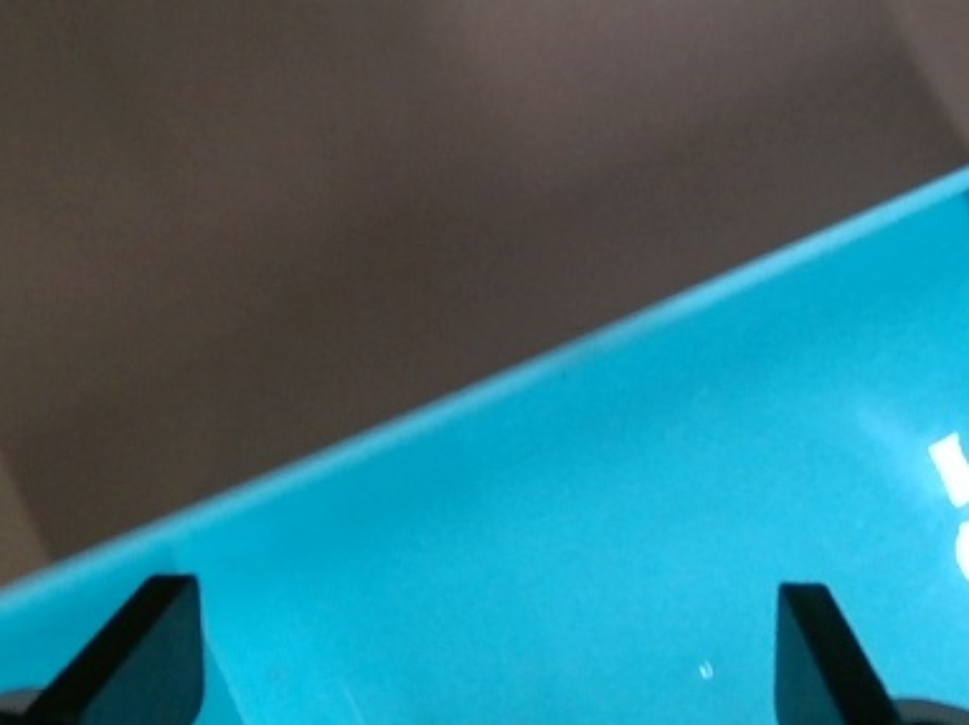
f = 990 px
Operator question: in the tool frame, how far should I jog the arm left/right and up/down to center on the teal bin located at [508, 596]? Aligning the claw with the teal bin located at [508, 596] in the end effector's frame takes 0.005 meters left and 0.075 meters down.
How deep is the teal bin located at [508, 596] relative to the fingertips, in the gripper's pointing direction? Along the gripper's pointing direction, the teal bin lies ahead of the fingertips by 0.154 meters.
